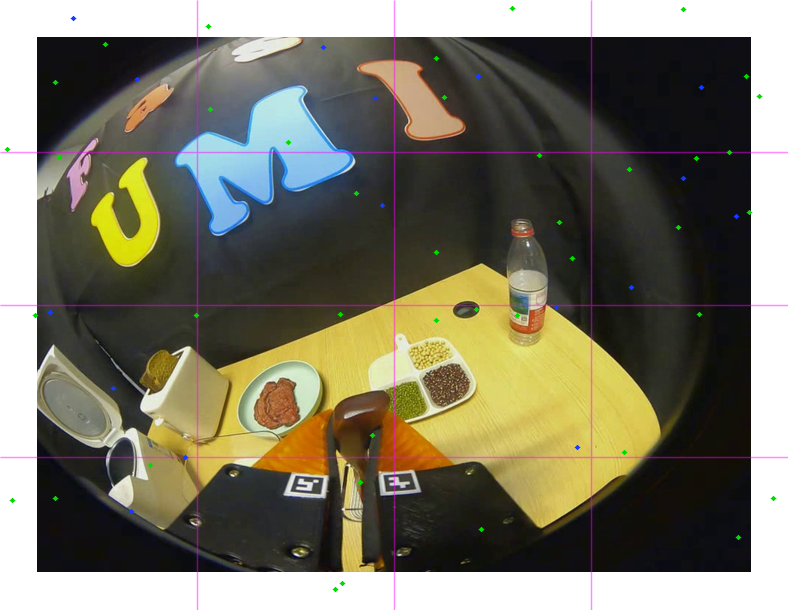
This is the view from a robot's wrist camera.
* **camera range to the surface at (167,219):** 326 mm
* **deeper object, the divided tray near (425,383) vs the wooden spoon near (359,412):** the divided tray
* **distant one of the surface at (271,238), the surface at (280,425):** the surface at (271,238)
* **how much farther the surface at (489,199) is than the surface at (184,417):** 200 mm
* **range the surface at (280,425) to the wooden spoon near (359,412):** 373 mm
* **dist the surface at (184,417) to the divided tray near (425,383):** 487 mm
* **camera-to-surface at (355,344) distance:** 497 mm
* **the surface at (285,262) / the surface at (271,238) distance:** 68 mm
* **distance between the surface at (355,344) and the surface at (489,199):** 494 mm
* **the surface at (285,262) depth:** 465 mm
